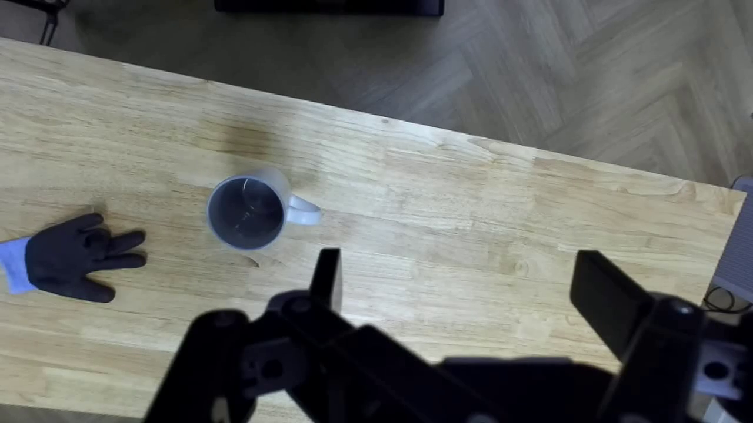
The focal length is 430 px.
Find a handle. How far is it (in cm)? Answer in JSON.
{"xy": [304, 212], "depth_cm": 49.3}
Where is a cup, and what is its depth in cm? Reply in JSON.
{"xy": [252, 204], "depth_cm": 57.9}
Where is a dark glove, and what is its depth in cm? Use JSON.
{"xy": [72, 250], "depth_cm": 56.5}
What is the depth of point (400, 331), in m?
0.659
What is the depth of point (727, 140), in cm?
134.0
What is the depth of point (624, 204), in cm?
63.2
